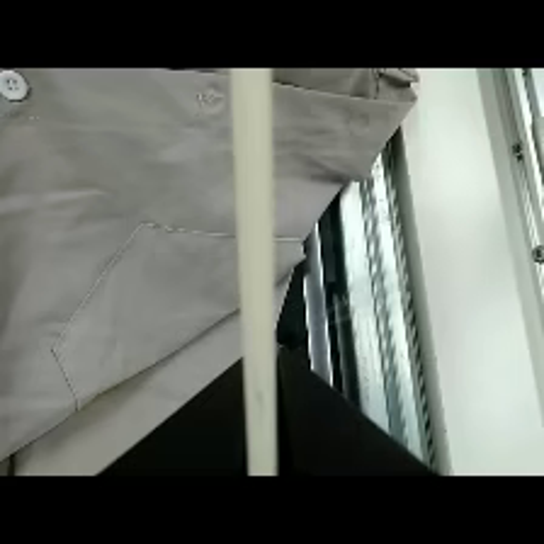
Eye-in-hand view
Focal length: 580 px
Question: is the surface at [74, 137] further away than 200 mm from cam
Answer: Yes.

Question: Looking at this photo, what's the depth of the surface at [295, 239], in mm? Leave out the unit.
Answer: 320

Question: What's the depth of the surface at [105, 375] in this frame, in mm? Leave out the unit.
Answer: 277

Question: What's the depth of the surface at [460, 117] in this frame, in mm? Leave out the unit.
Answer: 362

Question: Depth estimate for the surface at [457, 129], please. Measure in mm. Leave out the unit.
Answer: 359

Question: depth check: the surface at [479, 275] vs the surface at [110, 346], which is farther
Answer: surface at [479, 275]

